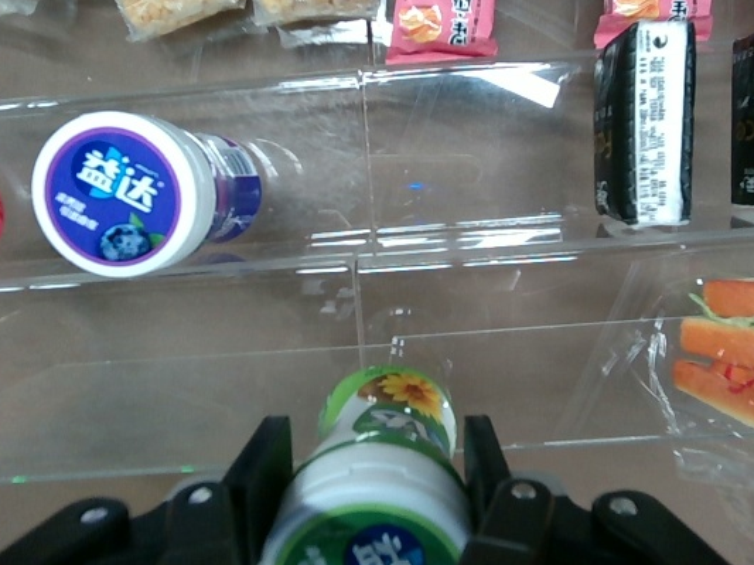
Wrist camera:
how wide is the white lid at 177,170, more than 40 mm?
Yes.
